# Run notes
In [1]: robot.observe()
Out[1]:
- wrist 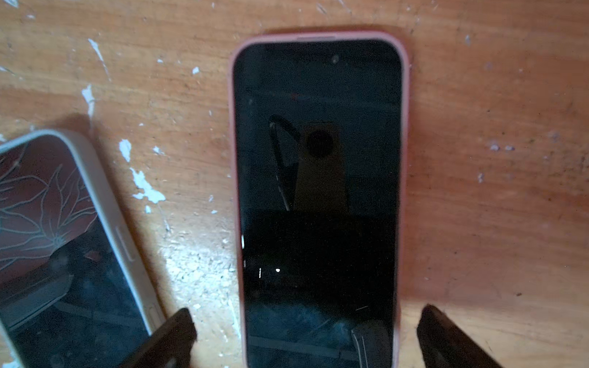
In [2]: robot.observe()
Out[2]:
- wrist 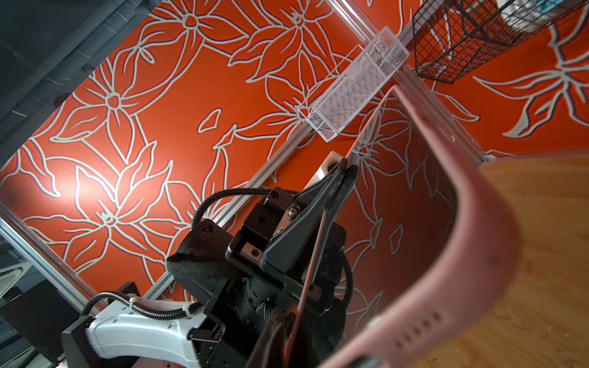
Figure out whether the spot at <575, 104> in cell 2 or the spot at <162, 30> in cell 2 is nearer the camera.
the spot at <575, 104> in cell 2
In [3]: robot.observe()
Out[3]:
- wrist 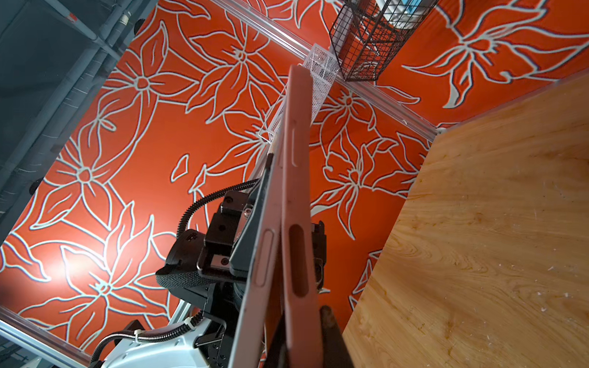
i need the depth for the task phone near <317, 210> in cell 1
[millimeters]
114 mm
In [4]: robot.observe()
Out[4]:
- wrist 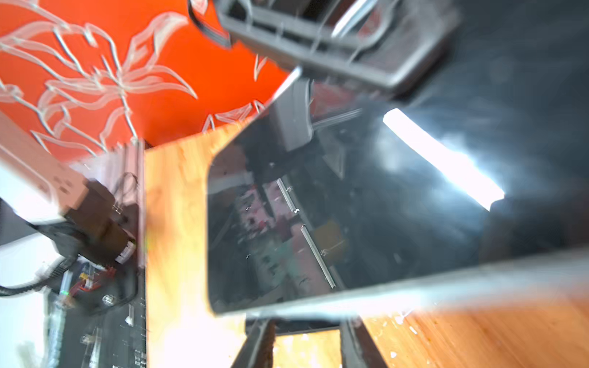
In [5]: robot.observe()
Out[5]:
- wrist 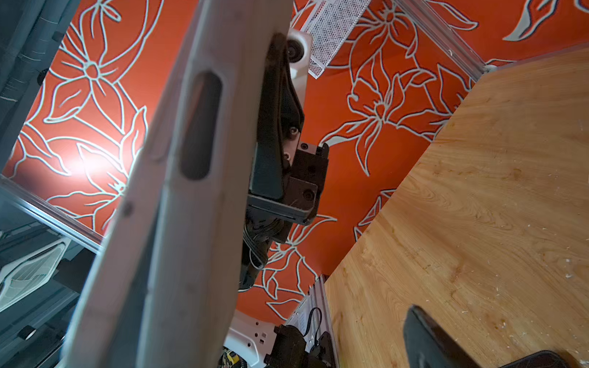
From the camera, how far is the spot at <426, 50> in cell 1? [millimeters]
103 mm
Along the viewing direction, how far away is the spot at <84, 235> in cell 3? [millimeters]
719 mm
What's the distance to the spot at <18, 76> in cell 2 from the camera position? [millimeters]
1873 mm
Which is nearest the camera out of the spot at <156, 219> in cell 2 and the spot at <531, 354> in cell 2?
the spot at <531, 354> in cell 2
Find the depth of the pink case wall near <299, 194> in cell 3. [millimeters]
89 mm
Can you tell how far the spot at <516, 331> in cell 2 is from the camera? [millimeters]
320 mm
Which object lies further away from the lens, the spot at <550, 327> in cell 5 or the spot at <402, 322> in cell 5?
the spot at <402, 322> in cell 5
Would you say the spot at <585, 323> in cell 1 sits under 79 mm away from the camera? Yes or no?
no
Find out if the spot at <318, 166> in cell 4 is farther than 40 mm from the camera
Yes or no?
yes
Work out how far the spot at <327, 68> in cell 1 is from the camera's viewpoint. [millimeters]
104 mm
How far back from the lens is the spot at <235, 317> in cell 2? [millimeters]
252 mm
